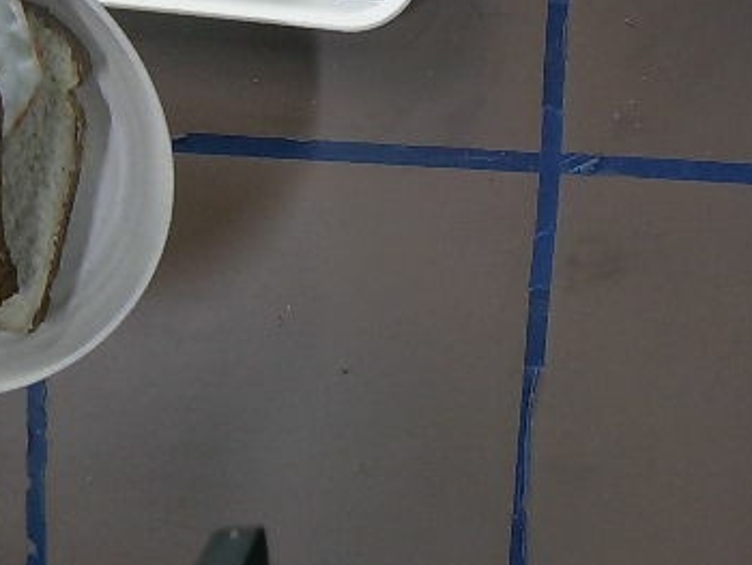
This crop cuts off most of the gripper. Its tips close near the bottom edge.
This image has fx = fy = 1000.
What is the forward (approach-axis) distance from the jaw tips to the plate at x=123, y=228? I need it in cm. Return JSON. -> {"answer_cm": 28}
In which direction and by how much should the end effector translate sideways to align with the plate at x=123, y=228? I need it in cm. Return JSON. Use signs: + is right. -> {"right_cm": -17}
